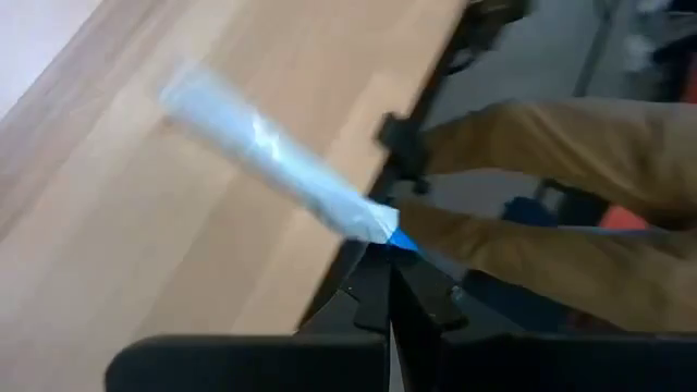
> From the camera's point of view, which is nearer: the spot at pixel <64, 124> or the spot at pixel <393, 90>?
The spot at pixel <64, 124>, I think.
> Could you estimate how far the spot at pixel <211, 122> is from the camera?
Around 0.201 m.
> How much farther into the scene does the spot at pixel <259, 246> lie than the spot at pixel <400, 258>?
The spot at pixel <259, 246> is 0.138 m farther back.
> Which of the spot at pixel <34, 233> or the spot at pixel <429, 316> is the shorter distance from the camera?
That would be the spot at pixel <429, 316>.
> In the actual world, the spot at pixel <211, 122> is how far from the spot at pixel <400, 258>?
I'd say 0.156 m.
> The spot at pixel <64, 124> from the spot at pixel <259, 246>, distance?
0.119 m
